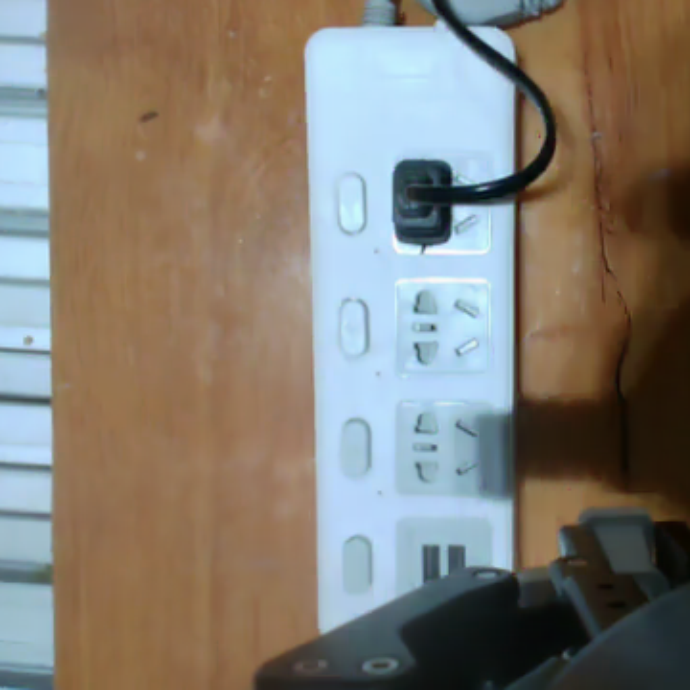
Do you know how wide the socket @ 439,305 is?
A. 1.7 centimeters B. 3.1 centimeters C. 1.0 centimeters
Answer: B
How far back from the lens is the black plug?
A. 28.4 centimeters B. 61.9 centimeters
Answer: A
